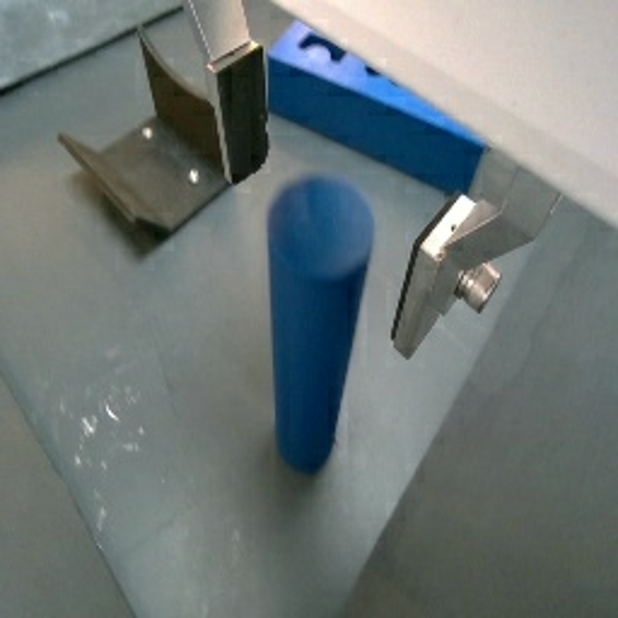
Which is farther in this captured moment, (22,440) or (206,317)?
(206,317)

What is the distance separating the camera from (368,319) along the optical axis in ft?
0.999

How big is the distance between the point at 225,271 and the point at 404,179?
0.643ft

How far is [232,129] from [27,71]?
451 millimetres

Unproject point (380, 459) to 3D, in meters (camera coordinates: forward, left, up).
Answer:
(0.253, -0.053, -0.076)

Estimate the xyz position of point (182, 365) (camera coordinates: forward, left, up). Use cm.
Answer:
(28.0, 8.9, -3.2)

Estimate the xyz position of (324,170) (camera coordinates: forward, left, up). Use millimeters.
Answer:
(386, -23, 107)

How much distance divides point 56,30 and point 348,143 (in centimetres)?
37.0

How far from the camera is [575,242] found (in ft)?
1.008

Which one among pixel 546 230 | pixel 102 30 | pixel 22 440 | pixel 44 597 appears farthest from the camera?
pixel 102 30

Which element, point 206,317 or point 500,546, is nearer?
point 500,546

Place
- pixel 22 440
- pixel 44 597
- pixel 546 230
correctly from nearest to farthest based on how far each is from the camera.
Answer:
pixel 44 597 < pixel 22 440 < pixel 546 230

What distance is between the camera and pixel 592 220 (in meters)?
0.313

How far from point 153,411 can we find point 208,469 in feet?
0.172

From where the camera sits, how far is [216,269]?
0.323 metres

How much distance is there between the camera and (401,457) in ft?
0.836

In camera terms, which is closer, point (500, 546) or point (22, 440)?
point (500, 546)

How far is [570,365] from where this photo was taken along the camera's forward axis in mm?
222

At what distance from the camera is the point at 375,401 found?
272 mm

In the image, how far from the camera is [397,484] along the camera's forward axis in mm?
246

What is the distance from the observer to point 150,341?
0.288 metres

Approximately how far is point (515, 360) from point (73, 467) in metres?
0.299

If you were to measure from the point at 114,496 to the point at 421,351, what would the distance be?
228 mm
